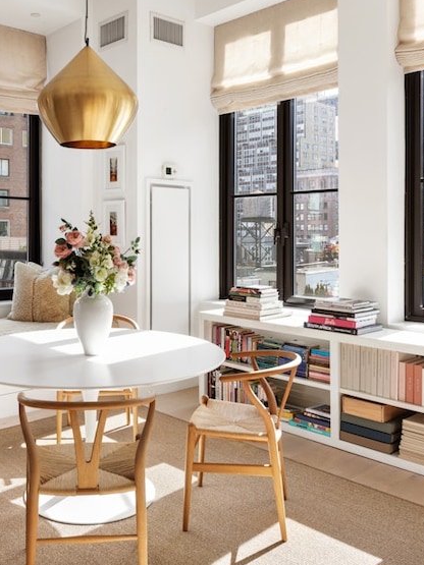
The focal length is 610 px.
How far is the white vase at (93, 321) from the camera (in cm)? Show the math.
Endpoints: (93, 295), (93, 356)
Actual size ≈ 27.9 cm
Size in the image = 356 − 295 = 61 px
Depth = focal length × actual size / size in the image = 610 × 27.9 / 61 = 279.0 cm
